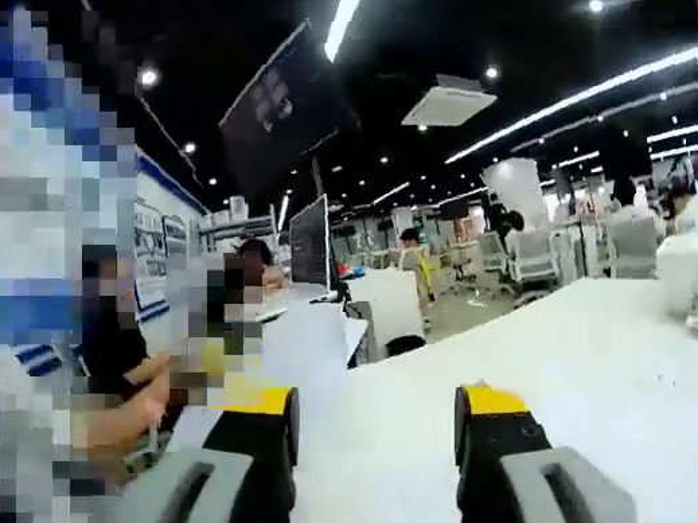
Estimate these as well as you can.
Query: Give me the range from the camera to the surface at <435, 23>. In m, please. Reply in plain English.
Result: Around 1.80 m.
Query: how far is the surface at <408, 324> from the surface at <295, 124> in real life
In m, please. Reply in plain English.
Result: 1.74 m or so.
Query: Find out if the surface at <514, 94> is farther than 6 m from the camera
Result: nope
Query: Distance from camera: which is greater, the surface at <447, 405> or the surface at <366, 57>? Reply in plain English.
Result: I'd go with the surface at <366, 57>.
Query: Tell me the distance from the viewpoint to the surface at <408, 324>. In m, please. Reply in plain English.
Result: The depth is 2.06 m.
